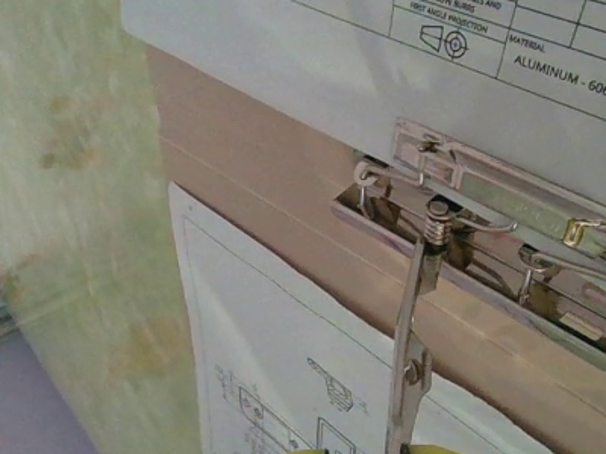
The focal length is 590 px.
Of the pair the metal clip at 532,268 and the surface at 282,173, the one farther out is the surface at 282,173.
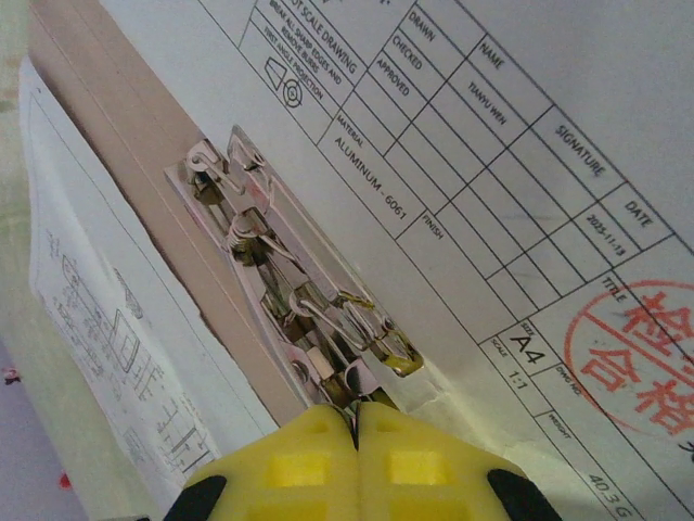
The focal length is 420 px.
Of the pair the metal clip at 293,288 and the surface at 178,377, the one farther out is the surface at 178,377.
